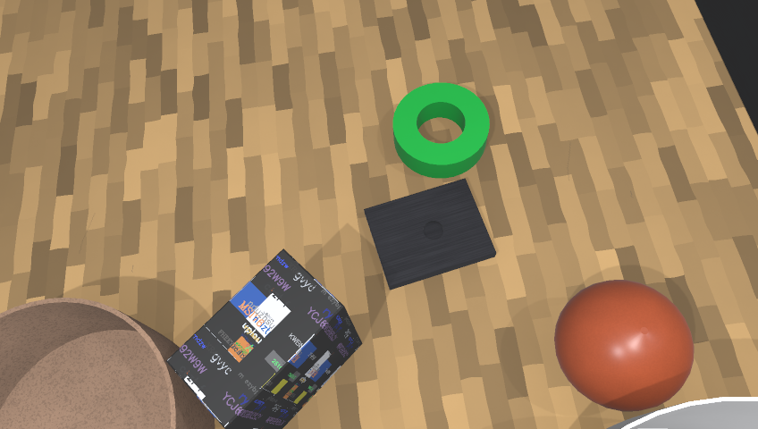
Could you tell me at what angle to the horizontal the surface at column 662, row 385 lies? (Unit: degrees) 50
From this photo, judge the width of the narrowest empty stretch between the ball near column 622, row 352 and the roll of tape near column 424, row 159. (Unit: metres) 0.11
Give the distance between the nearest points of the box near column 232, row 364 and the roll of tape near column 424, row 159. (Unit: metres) 0.11
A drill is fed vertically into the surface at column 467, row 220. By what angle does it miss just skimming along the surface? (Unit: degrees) 90
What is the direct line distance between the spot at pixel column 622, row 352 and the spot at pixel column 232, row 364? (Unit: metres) 0.18
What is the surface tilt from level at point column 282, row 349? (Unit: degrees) 0
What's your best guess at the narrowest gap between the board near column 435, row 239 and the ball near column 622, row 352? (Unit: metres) 0.05
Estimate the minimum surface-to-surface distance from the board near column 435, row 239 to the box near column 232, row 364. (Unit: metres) 0.03
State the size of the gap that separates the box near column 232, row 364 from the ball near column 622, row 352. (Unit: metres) 0.11
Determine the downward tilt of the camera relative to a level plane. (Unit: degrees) 66
